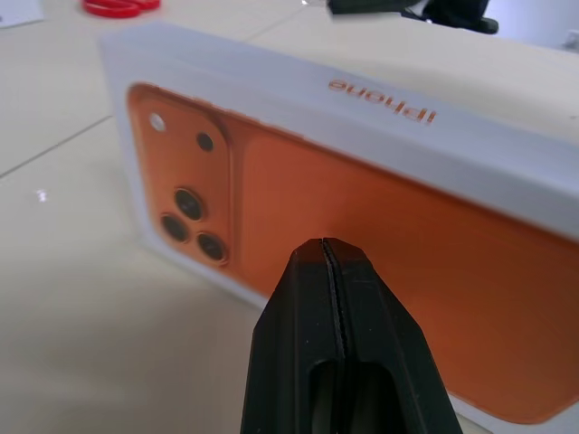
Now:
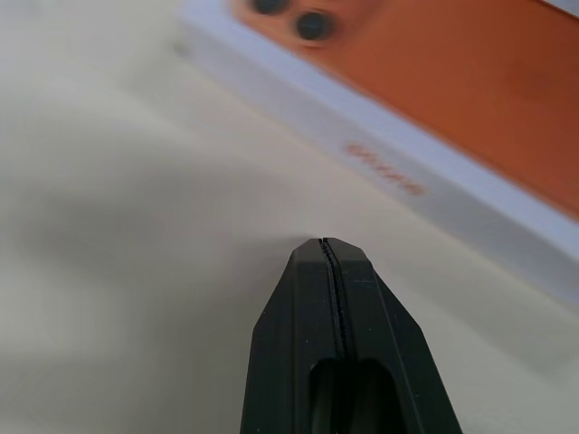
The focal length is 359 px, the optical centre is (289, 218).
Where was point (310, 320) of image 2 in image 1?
on the gripper
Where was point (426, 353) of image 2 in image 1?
on the gripper
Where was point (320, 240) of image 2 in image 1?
on the gripper
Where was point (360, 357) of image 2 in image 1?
on the gripper
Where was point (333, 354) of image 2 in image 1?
on the gripper
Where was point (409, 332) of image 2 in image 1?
on the gripper
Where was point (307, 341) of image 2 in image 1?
on the gripper
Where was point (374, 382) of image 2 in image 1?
on the gripper
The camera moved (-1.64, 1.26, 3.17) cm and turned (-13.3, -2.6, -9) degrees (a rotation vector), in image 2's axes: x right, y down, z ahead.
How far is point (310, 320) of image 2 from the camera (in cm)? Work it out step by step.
Match in image 1: it moves with the camera, so can't triangulate
Estimated depth ≈ 6.2 cm
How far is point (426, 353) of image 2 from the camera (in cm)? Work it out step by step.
Match in image 1: it moves with the camera, so can't triangulate
Estimated depth ≈ 6.0 cm
